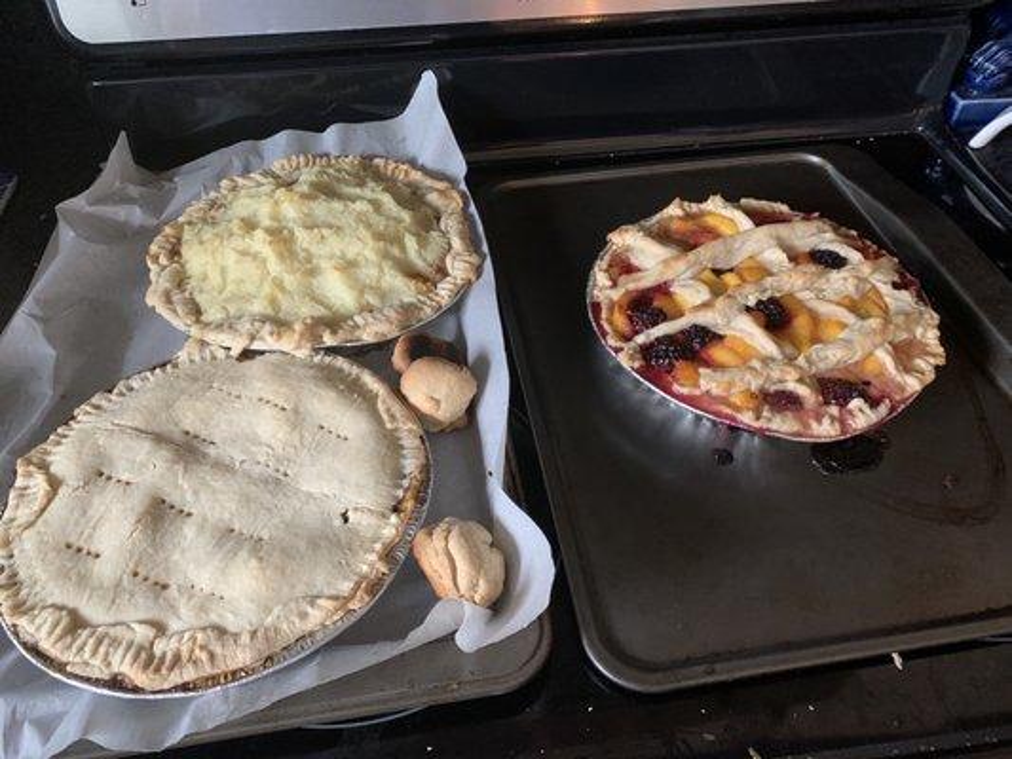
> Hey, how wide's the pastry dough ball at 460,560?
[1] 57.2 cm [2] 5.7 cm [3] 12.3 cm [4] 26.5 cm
[2]
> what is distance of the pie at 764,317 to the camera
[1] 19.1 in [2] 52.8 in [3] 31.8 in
[3]
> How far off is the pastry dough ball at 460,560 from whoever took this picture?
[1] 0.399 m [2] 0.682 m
[2]
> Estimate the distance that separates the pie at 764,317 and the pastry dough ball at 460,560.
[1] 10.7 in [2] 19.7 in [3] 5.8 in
[1]
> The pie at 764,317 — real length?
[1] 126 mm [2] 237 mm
[2]
